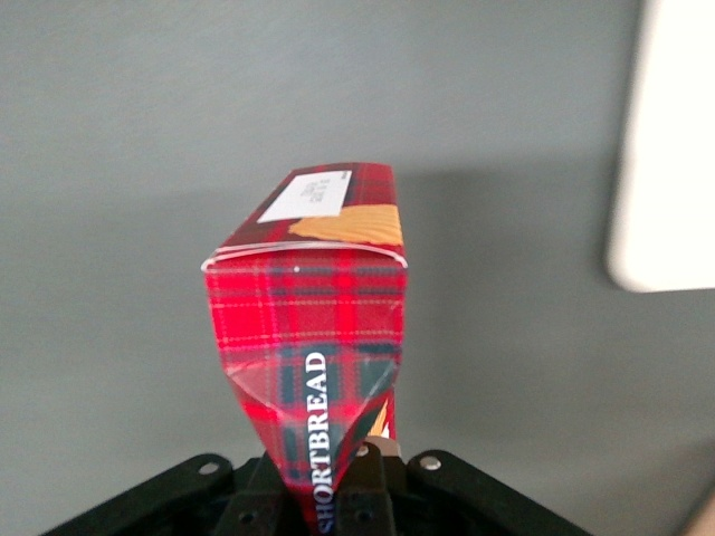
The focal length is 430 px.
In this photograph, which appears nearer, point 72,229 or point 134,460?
point 72,229

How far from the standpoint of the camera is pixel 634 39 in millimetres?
279

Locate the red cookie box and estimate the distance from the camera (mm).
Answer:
[307, 335], 102 mm

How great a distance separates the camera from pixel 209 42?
279 millimetres

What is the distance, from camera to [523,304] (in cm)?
35.4

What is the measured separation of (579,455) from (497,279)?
0.213m

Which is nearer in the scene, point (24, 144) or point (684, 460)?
point (24, 144)

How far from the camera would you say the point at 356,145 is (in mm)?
305

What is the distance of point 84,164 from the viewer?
1.015ft

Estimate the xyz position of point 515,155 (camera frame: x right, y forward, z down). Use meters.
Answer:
(0.110, 0.308, -0.084)

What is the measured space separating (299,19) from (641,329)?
35.8 centimetres

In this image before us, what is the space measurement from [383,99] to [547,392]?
288mm

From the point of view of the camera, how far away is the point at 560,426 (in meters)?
0.404

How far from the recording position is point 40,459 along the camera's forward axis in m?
0.419

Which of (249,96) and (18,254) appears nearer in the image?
(249,96)

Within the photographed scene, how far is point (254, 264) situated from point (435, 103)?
0.238m

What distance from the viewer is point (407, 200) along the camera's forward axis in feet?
1.051

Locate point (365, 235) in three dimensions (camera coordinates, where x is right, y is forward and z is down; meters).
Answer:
(0.001, 0.109, -0.010)
